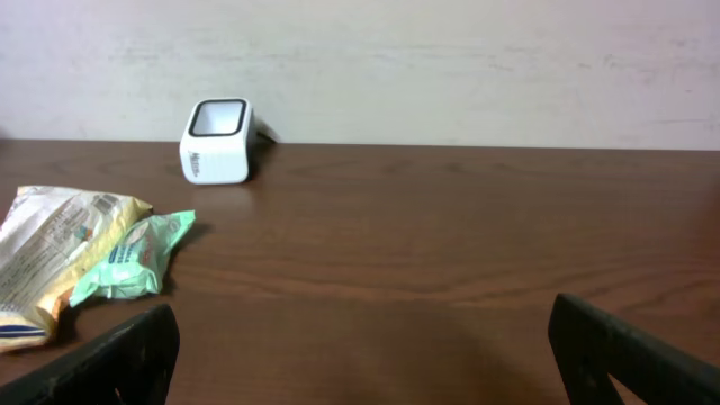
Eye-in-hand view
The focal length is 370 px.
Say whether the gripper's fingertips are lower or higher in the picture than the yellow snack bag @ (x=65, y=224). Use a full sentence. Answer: In the picture, the gripper's fingertips appear lower than the yellow snack bag @ (x=65, y=224).
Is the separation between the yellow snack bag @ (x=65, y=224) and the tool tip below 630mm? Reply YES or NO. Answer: YES
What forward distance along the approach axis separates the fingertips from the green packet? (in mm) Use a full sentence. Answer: The axial distance from the jaws to the green packet is 177mm.
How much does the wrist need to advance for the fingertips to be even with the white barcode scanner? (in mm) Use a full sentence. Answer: The white barcode scanner lies ahead of the gripper tips, along the gripper axis, by 398mm.
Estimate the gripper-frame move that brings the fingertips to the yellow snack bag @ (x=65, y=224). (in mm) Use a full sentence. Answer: Using the gripper's own axes, the move from the fingertips to the yellow snack bag @ (x=65, y=224) is 269mm left, 86mm down and 220mm forward.
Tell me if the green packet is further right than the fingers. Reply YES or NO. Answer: NO
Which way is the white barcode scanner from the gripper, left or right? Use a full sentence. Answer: Measured against the claw, the white barcode scanner lies left.
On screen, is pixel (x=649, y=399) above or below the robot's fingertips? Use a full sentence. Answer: In the photo, pixel (x=649, y=399) is below the robot's fingertips.
